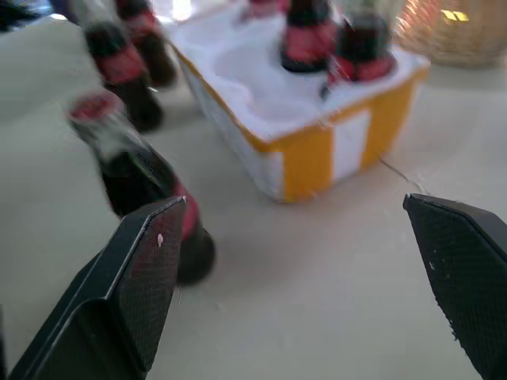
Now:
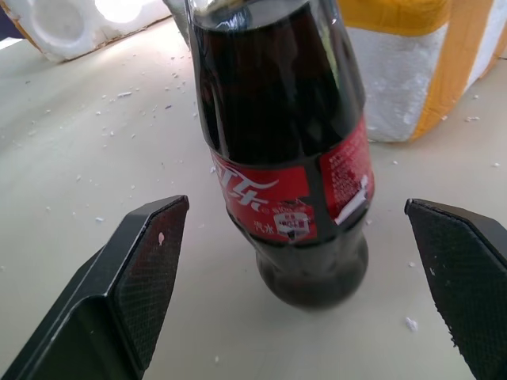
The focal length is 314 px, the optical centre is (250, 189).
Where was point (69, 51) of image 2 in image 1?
hidden
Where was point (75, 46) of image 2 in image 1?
hidden
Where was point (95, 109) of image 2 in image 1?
hidden
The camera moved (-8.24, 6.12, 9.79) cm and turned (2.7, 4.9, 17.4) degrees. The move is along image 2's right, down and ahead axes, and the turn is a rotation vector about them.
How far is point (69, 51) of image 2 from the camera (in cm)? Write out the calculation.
Same point in image 1: hidden, so can't triangulate
Estimated depth ~ 45.4 cm
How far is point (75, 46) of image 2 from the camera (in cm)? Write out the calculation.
Same point in image 1: hidden, so can't triangulate
Estimated depth ~ 45.2 cm
